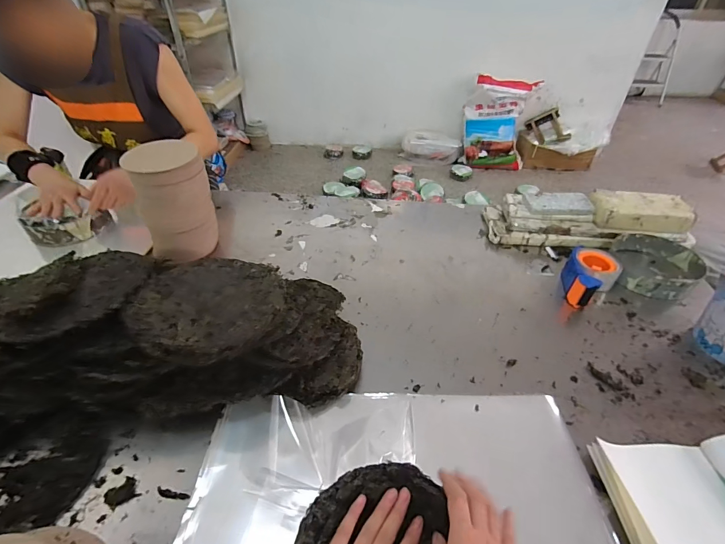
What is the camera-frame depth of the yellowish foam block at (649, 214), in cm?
87.4
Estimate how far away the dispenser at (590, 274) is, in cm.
77.4
